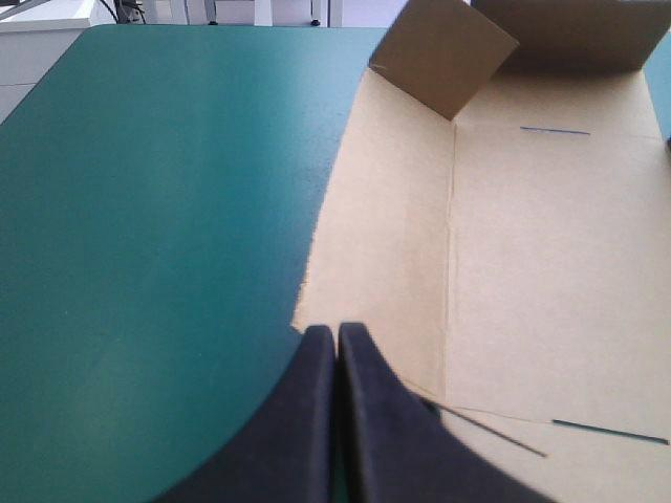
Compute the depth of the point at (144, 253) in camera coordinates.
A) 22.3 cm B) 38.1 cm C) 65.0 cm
B) 38.1 cm
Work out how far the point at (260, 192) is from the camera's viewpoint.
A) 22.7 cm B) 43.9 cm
B) 43.9 cm
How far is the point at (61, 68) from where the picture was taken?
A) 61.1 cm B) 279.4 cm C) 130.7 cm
A) 61.1 cm
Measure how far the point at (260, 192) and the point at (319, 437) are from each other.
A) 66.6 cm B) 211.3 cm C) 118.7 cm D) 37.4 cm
D) 37.4 cm
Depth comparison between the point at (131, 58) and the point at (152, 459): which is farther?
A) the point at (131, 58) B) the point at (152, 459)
A) the point at (131, 58)
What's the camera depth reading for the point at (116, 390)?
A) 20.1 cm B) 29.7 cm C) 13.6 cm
B) 29.7 cm
